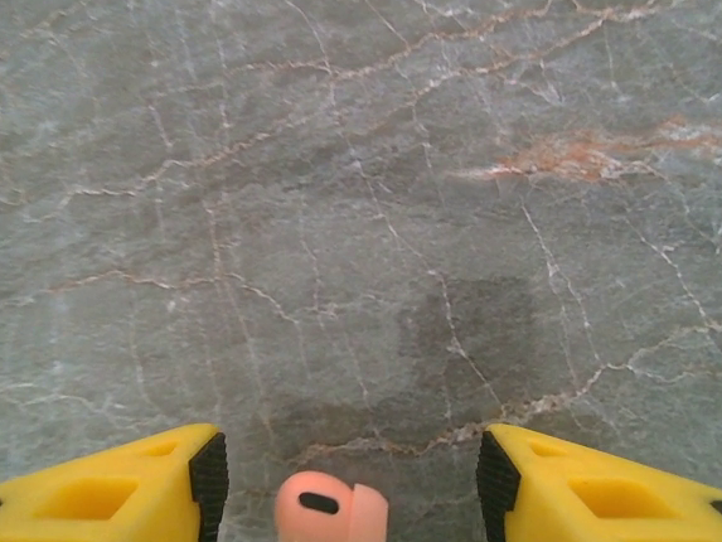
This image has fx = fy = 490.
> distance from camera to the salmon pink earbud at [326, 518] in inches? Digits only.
3.6
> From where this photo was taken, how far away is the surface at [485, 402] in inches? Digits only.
3.9
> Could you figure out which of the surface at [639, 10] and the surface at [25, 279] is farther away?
surface at [25, 279]
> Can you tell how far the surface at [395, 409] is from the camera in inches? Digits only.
4.0
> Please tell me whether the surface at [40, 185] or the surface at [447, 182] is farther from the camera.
surface at [40, 185]
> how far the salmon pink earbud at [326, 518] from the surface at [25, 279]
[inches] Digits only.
3.8
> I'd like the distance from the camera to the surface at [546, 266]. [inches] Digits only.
4.0
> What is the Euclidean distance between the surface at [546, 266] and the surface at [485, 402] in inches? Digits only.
1.2
